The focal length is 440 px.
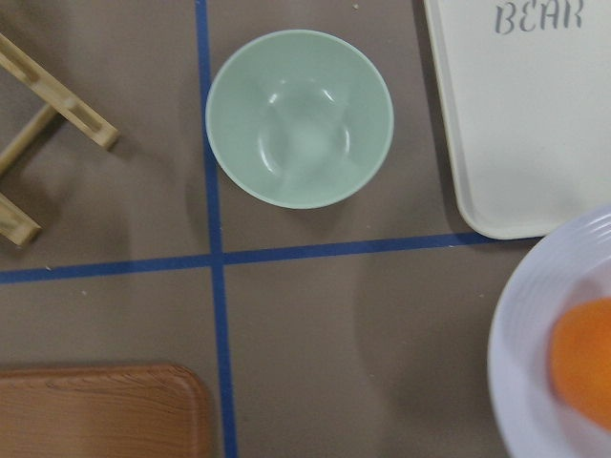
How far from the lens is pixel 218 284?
363mm

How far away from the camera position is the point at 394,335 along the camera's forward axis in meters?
0.353

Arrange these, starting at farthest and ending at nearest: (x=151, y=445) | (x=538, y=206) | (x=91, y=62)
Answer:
(x=91, y=62) > (x=538, y=206) > (x=151, y=445)

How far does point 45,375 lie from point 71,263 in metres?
0.090

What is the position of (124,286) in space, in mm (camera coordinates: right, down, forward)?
(-149, 46, 365)

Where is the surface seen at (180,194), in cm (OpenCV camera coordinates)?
(-10.6, -3.1, 37.6)

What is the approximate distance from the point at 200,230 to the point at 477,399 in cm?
25.9

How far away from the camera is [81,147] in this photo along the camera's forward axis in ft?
1.258

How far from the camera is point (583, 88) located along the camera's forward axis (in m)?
0.379

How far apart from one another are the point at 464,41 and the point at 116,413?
1.371ft

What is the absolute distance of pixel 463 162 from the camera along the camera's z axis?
36.9cm

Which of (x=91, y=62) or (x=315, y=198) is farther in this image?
(x=91, y=62)

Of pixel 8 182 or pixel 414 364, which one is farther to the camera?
pixel 8 182

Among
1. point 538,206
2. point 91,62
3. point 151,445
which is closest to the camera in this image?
point 151,445

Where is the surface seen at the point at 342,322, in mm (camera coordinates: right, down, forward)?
(30, 74, 356)

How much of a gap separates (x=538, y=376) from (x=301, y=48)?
289mm

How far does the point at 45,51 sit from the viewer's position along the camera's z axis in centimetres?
39.9

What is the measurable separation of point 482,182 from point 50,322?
0.373 meters

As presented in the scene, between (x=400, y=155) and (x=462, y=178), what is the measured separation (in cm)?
5.5

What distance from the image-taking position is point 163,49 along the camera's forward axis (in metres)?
0.397

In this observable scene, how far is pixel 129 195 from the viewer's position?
0.377m

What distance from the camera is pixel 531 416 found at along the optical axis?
0.302 m

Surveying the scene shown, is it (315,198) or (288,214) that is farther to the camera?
(288,214)
